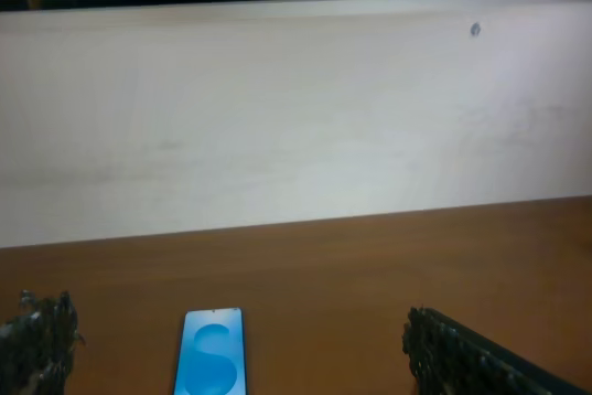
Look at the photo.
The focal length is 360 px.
Gripper needs to face the phone. What's the shift across and up/down? [millimeters]

41 to the left, 270 down

How deep is the phone relative to the fingertips, in the gripper's pointing direction? [millimeters] Number only.

213

